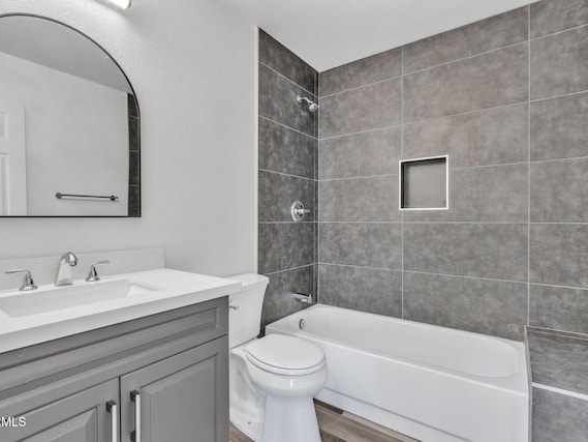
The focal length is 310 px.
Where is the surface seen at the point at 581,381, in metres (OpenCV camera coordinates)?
(1.23, 0.69, 1.37)

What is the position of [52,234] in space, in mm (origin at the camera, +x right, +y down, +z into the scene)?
(-957, 53, 1179)

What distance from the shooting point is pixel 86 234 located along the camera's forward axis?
1280 mm

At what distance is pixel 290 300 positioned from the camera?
2.50 meters

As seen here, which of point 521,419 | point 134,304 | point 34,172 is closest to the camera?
point 134,304

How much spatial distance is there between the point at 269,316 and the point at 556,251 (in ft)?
6.18

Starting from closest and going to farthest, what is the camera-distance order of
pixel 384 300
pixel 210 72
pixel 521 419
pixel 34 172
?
pixel 34 172 → pixel 521 419 → pixel 210 72 → pixel 384 300

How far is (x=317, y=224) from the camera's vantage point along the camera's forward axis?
2880 mm

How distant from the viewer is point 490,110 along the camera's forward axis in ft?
6.98

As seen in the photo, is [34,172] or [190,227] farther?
[190,227]

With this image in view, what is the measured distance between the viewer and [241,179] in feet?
6.78

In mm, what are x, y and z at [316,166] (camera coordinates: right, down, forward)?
(208, -512, 2882)

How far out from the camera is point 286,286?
2.46 meters

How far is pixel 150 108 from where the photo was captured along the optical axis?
4.97ft

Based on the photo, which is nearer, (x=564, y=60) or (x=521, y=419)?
(x=521, y=419)

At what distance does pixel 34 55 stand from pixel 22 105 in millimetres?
207

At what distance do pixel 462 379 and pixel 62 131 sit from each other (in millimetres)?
2119

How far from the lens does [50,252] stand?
1.17 m

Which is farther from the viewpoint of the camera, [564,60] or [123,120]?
[564,60]

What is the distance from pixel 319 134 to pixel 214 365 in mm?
2279

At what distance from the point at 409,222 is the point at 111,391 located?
7.14 ft

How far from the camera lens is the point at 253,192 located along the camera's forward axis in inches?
85.5

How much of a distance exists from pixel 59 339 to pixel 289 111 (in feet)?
7.20
